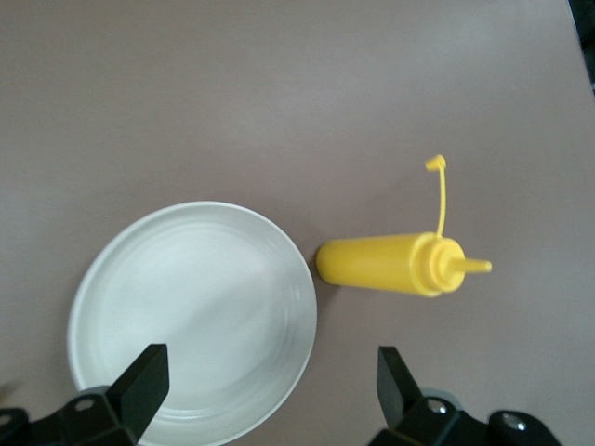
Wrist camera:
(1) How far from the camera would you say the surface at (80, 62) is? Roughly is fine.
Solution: Looks like 29 centimeters.
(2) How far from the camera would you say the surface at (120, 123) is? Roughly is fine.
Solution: Looks like 30 centimeters.
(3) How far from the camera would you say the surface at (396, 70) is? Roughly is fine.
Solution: Looks like 46 centimeters.
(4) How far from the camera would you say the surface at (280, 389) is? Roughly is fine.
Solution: Looks like 33 centimeters.
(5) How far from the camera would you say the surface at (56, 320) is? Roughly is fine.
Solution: Looks like 27 centimeters.
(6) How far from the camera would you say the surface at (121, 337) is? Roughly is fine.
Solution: Looks like 28 centimeters.
